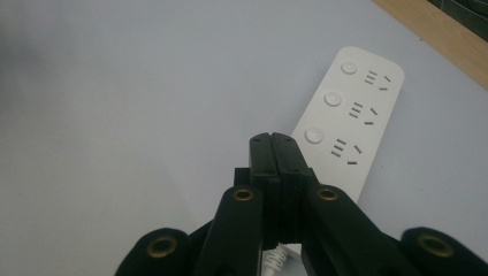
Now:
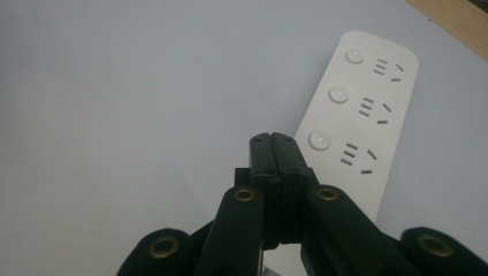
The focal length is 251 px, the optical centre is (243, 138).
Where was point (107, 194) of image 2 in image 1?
[134, 174]
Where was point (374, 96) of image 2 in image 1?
[363, 101]
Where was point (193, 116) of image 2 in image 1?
[209, 113]
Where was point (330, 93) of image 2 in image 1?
[326, 98]
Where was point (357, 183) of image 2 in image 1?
[343, 172]
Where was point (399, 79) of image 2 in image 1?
[386, 89]
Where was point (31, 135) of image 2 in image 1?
[75, 122]
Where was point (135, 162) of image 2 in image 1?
[158, 149]
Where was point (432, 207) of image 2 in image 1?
[412, 200]
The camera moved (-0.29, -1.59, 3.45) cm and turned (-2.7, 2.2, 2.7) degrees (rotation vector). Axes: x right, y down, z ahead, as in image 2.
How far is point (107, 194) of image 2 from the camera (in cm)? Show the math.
Same point in image 1: (134, 174)
Lens distortion: small
Corrected for the turn = (134, 174) rotated by (2.7, -2.2, -2.7) degrees = (125, 168)
Shift in y = 168 - 194 = -26 px
Pixels from centre = 168 - 138 = 30 px
Depth = (focal length * move down - pixels from centre * move ahead) / shift = (251 * (-1.59) - 30 * 3.45) / (-26) = (-399.09 - 103.5) / (-26) = -502.59 / (-26) = 19.3 cm
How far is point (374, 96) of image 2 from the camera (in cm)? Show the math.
Same point in image 1: (363, 101)
Lens distortion: small
Corrected for the turn = (363, 101) rotated by (2.7, -2.2, -2.7) degrees = (350, 84)
Shift in x = 350 - 374 = -24 px
Pixels from centre = 350 - 243 = 107 px
Depth = (focal length * move right - pixels from centre * move ahead) / shift = (251 * (-0.29) - 107 * 3.45) / (-24) = (-72.79 - 369.15) / (-24) = -441.94 / (-24) = 18.4 cm
